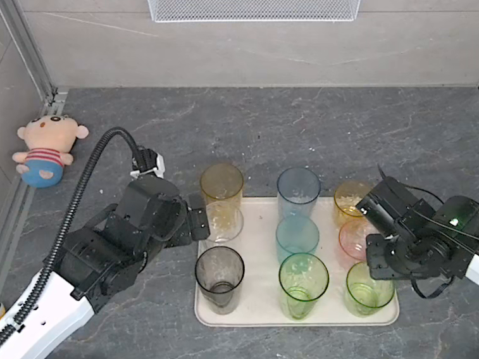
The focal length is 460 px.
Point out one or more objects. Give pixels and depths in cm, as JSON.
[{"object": "tall amber yellow glass", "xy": [219, 182], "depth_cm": 86.6}, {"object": "blue glass", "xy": [298, 191], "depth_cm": 94.1}, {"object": "dark grey smoked glass", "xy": [218, 280], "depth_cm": 88.6}, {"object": "tall green glass", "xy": [306, 270], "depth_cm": 76.1}, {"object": "teal glass", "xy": [293, 234], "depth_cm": 96.3}, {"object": "pink bear plush toy", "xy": [50, 140], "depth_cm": 103.8}]
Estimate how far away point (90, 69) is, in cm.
123.0
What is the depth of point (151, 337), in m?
0.835
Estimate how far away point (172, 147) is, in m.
1.114
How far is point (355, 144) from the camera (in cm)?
111.9
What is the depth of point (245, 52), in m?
1.189
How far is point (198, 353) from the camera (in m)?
0.821
